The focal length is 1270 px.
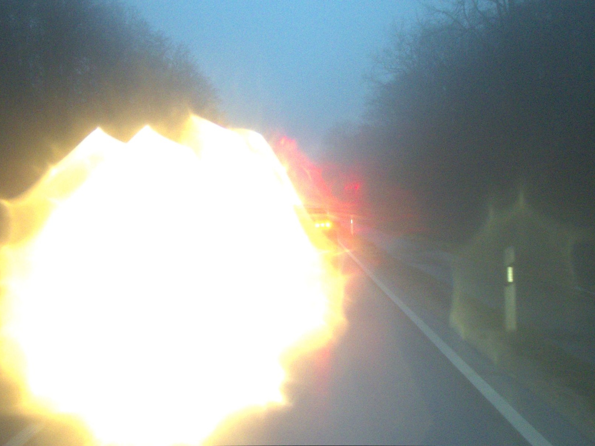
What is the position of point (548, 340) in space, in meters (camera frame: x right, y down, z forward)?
(2.89, 1.35, 14.64)

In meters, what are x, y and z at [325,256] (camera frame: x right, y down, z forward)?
(0.56, 0.65, 25.09)

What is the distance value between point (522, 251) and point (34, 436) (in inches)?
330

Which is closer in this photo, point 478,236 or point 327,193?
point 478,236

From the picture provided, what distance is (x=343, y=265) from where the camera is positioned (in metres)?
25.1

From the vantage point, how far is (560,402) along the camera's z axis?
10.2 m

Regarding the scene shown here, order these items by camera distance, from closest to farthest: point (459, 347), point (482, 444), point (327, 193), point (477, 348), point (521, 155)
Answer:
point (482, 444)
point (459, 347)
point (477, 348)
point (327, 193)
point (521, 155)

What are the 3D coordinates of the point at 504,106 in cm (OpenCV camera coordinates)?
(898, -501, 5504)

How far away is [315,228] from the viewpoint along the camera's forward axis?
82.3 ft

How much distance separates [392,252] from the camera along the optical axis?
2500 centimetres

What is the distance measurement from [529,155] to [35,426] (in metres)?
48.2

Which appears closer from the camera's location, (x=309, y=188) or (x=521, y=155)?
(x=309, y=188)

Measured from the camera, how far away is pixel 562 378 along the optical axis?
36.9 ft

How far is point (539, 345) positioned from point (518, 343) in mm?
393

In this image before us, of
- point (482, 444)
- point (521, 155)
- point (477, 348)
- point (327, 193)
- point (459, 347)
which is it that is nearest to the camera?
point (482, 444)

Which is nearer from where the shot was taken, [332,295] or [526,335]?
[526,335]

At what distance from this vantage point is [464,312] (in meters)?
18.6

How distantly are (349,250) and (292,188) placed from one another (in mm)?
1649

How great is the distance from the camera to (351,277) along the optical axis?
2507 cm

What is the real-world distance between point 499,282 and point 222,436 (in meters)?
7.60

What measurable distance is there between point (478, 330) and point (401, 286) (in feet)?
28.9

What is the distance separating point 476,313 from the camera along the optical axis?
58.6 ft

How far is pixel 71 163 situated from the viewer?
61.4 meters
